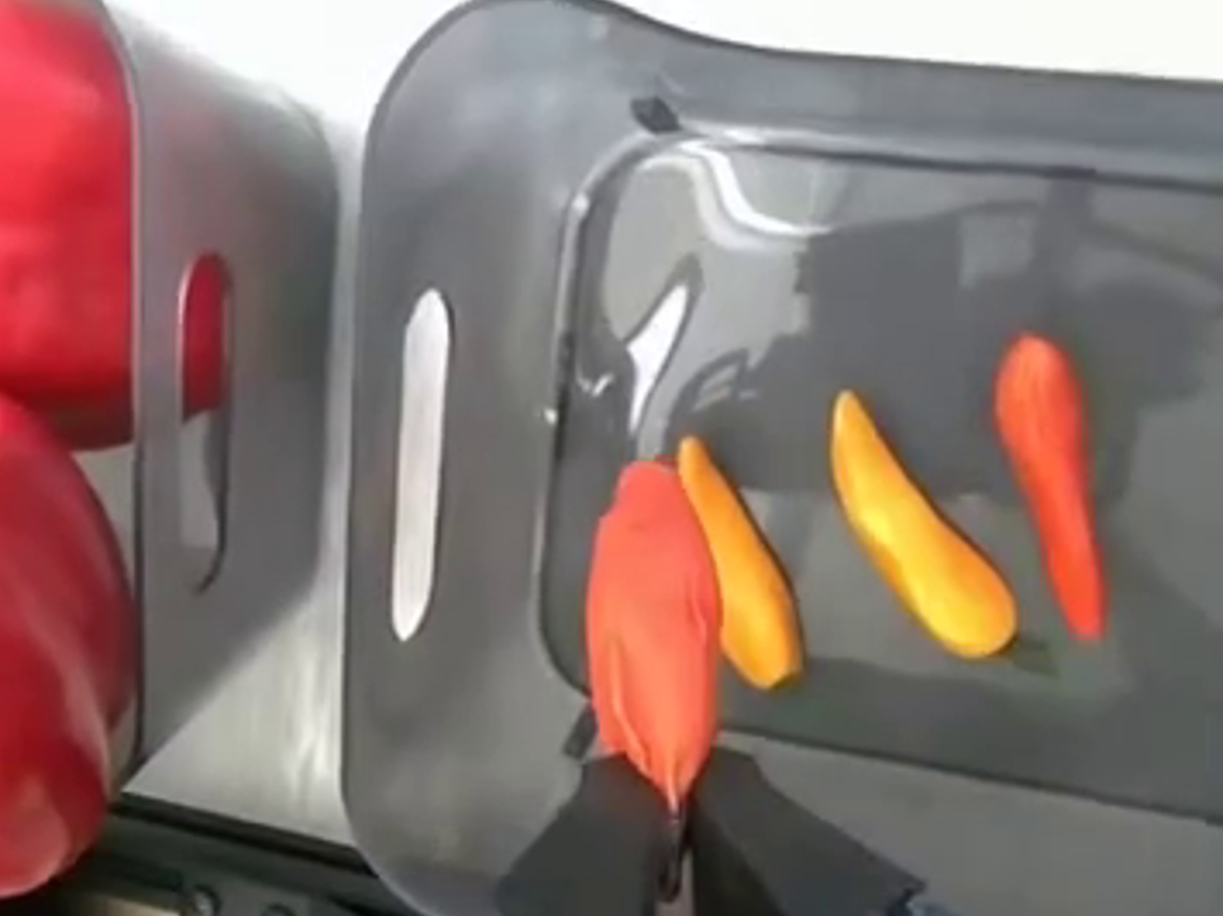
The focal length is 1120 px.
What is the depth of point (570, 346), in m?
0.236
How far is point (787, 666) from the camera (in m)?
0.236
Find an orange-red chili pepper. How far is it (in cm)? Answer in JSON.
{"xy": [1038, 390], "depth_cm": 21.1}
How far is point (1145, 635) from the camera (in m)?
0.227
